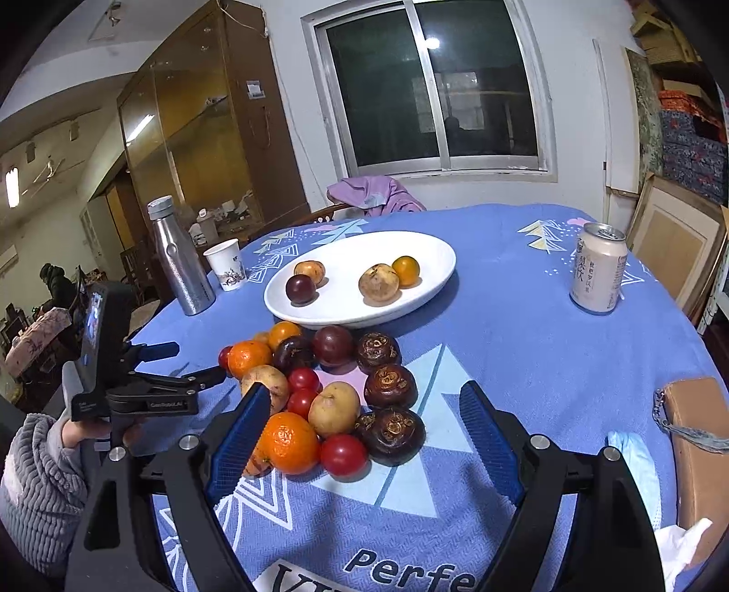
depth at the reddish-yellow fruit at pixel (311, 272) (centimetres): 38.7
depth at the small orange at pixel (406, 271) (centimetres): 33.3
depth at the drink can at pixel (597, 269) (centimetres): 21.6
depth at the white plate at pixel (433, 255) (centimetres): 38.4
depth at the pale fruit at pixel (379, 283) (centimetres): 30.9
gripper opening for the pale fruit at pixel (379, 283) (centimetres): 4.4
